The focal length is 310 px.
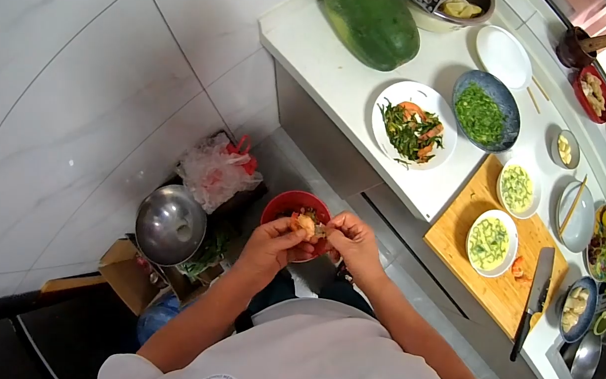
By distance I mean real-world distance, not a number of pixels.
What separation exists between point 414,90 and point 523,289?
58.0 cm

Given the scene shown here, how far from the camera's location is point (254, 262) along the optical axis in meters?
0.442

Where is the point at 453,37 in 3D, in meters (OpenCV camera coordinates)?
(0.402, -0.407, 0.673)

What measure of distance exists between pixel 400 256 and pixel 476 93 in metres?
0.991

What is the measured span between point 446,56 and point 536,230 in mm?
513

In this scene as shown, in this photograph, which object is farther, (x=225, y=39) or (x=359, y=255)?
(x=225, y=39)

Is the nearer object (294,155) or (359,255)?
(359,255)

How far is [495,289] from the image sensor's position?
0.596 m

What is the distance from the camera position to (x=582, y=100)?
549 mm

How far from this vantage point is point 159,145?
905 mm

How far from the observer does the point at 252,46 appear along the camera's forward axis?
0.694 meters

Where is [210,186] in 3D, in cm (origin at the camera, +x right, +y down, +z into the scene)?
(-28.3, -0.6, 90.0)

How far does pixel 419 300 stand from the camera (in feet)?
4.930

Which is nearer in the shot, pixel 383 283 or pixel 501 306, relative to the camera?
pixel 383 283

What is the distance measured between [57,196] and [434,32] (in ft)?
3.364

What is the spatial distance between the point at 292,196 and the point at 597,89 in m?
1.190

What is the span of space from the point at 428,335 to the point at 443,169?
375mm

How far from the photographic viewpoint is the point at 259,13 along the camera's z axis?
606mm

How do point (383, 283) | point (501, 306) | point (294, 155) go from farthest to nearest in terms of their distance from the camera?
point (294, 155)
point (501, 306)
point (383, 283)

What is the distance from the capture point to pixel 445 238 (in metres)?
0.594

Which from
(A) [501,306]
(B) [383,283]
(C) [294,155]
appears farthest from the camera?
(C) [294,155]

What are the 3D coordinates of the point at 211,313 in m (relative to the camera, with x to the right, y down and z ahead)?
(-0.132, 0.177, 0.397)

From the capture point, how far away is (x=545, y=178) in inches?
25.98
